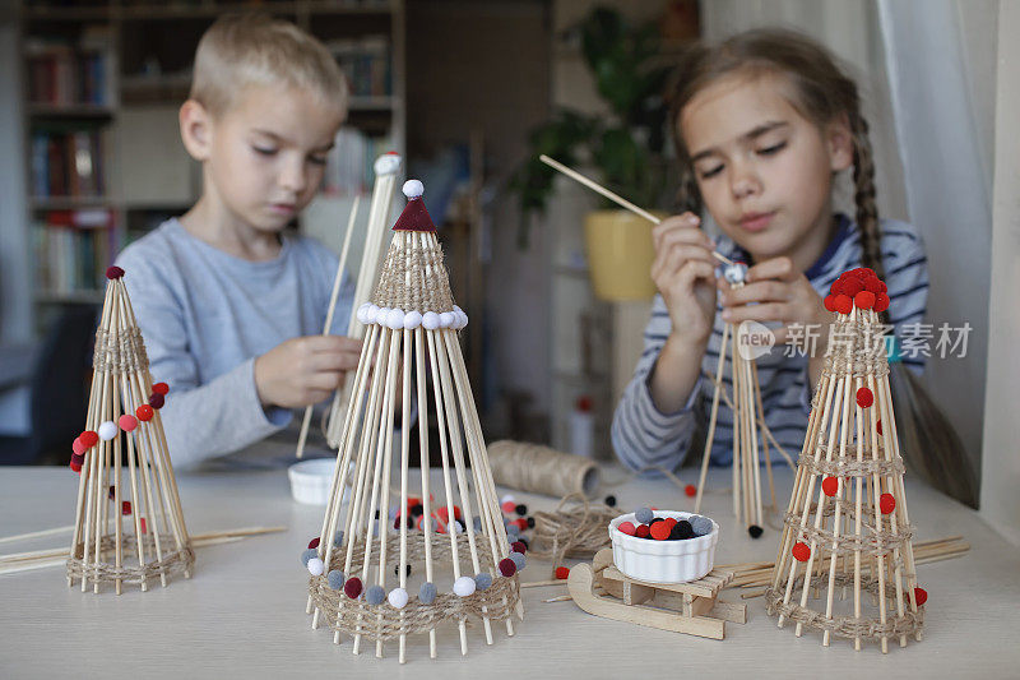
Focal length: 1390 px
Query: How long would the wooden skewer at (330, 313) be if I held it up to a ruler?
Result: close to 0.24 metres
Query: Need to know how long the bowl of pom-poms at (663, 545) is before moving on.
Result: Estimated 0.07 metres.
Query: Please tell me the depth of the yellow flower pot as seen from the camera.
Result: Its depth is about 2.54 metres.
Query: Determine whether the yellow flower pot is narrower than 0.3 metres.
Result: yes
